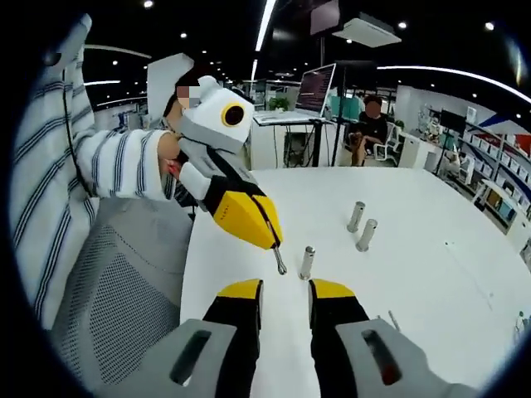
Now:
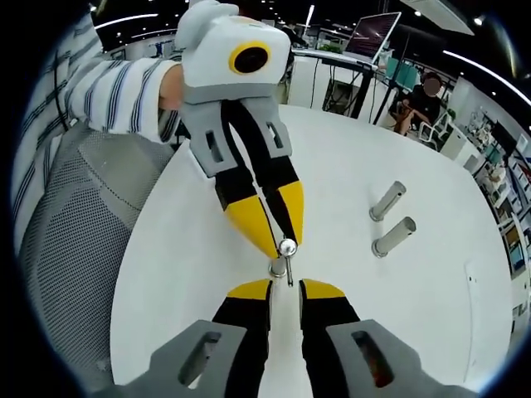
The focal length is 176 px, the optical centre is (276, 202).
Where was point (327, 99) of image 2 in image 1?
[286, 150]
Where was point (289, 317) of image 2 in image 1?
hidden
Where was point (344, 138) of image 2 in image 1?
[314, 185]
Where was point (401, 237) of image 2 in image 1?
[371, 233]
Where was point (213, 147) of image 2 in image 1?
moved
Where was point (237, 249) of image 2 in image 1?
[272, 272]
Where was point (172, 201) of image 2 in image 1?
[210, 255]
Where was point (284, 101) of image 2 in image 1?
[247, 163]
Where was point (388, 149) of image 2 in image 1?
[348, 182]
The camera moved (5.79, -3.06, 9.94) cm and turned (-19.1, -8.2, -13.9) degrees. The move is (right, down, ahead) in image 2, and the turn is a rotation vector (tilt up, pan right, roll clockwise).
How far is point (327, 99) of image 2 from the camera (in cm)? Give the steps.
In image 1: (286, 150)
Lens distortion: too large to triangulate
Estimated depth ≈ 164.4 cm
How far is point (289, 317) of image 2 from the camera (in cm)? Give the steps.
In image 1: hidden, so can't triangulate
Estimated depth ≈ 14.0 cm
